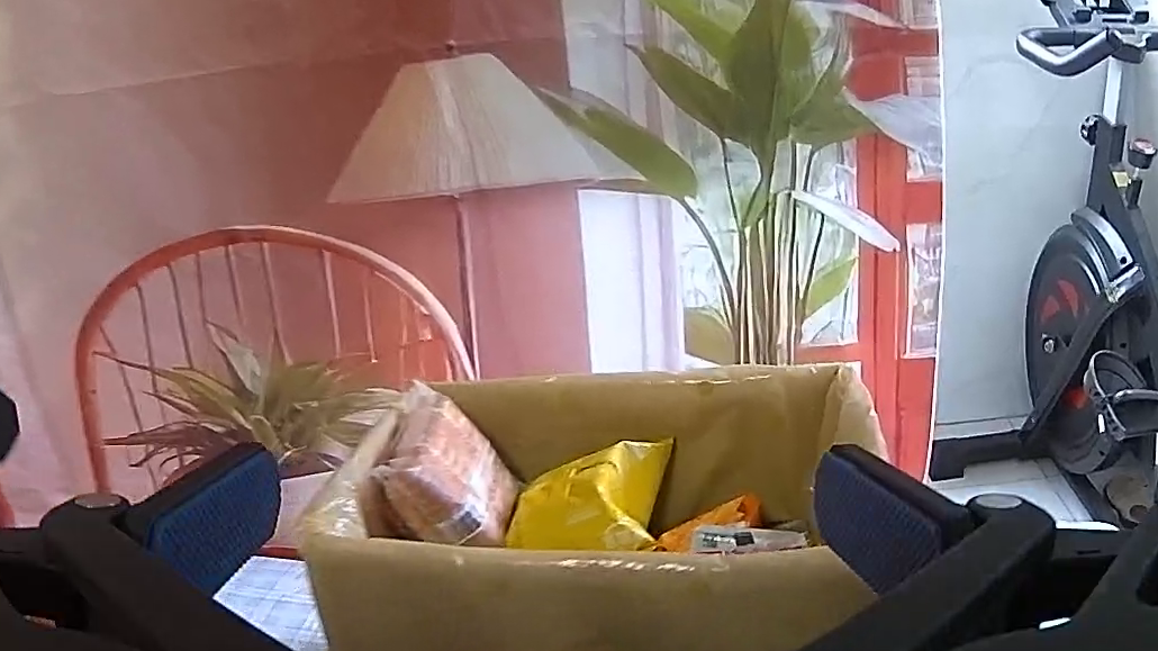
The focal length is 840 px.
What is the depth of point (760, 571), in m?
0.33
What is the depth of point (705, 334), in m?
0.80
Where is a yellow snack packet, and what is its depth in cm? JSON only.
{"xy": [596, 504], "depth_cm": 45.3}
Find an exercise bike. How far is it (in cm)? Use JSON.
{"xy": [1109, 371], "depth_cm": 94.2}
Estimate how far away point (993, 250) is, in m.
1.62
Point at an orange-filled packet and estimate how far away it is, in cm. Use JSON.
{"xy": [747, 508], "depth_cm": 48.0}
